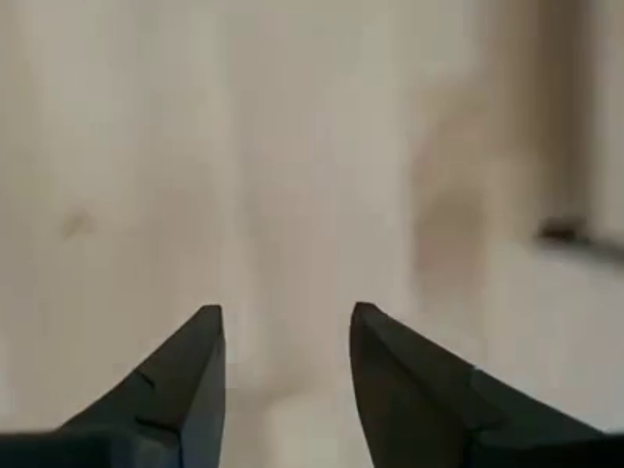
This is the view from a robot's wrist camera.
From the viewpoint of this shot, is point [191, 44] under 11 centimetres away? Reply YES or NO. NO
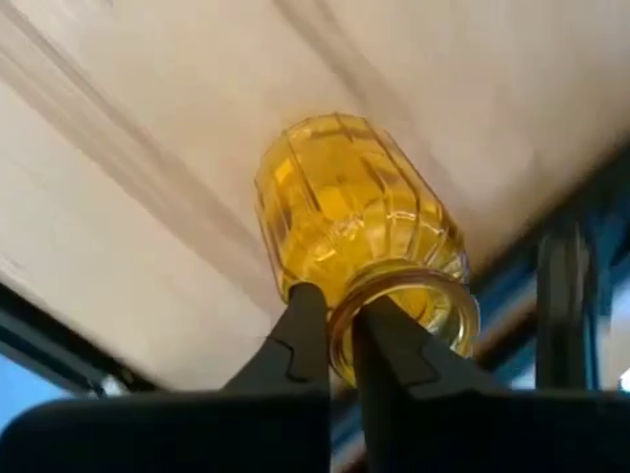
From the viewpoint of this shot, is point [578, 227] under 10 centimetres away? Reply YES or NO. NO
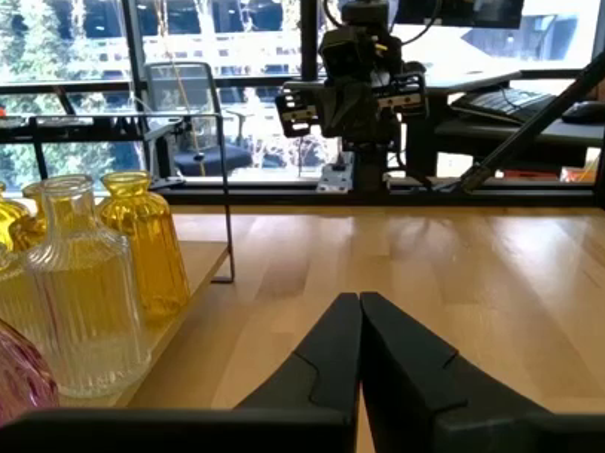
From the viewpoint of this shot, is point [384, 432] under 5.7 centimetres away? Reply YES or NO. NO
